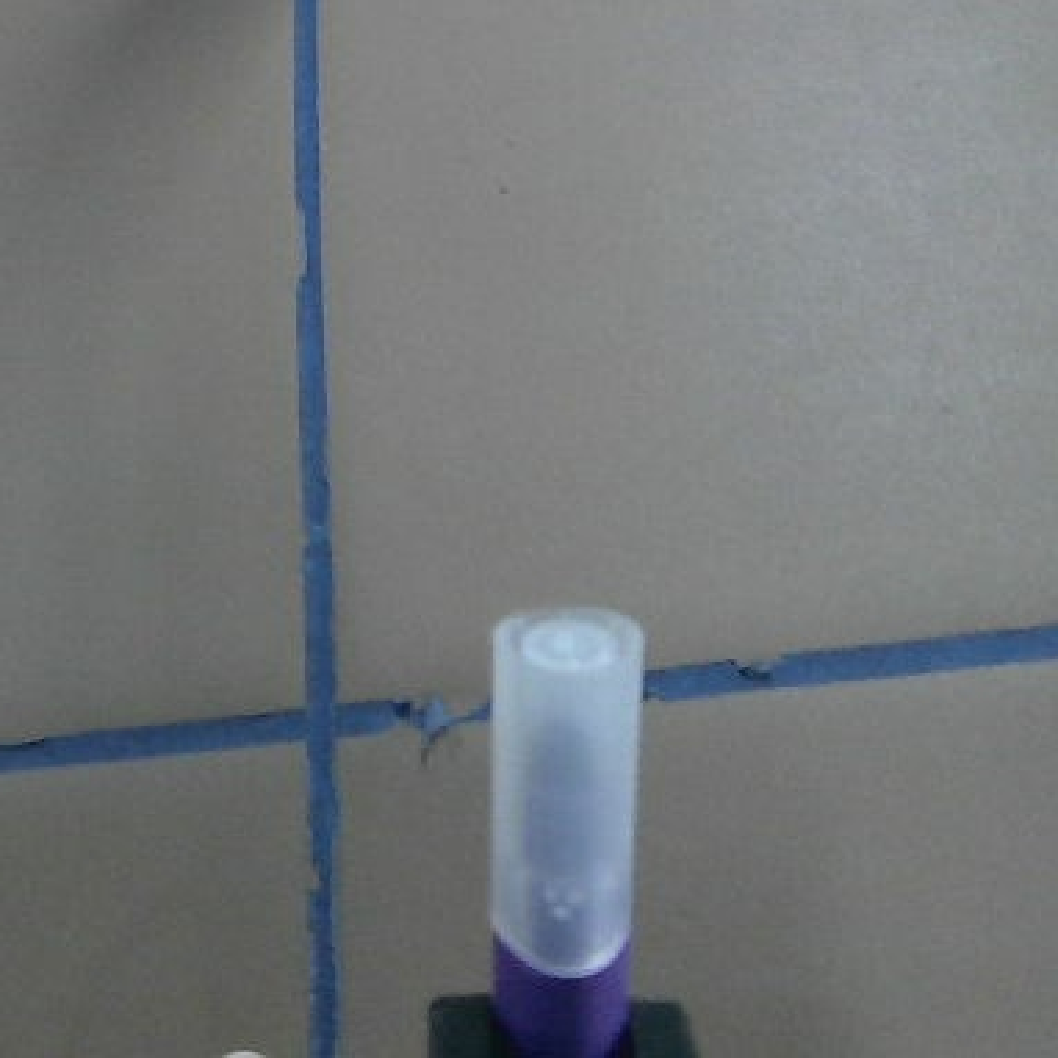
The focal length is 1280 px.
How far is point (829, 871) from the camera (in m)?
0.344
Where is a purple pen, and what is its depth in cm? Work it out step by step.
Pixel: (563, 663)
Edges: (495, 832), (633, 834)
Size in pixels = √((633 - 495)² + (834 - 832)²) = 138 px
Real size ≈ 1.4 cm
Distance from the camera = focal length × real size / size in pixels = 1280 × 1.4 / 138 = 13.0 cm
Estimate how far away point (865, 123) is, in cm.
45.4
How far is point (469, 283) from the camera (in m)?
0.455
